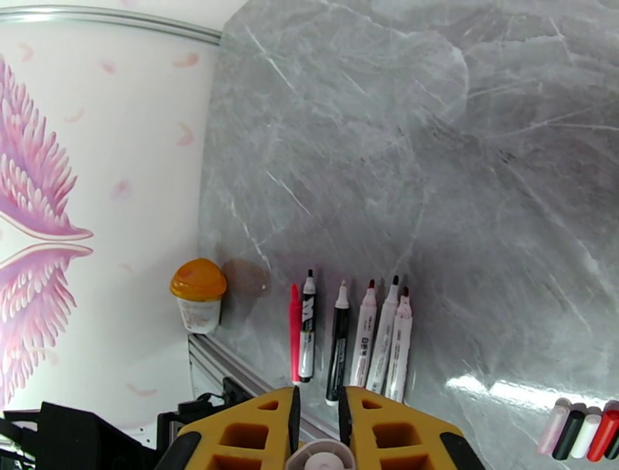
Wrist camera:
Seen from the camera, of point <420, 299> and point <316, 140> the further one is point <316, 140>.
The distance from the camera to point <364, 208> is 0.310m.
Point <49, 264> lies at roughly 0.492m from the camera.
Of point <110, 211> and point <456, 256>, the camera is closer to point <456, 256>.
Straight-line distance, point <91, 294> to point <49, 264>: 0.121m.
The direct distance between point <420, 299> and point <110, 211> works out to 0.620m.
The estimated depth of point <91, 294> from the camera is 0.558m.
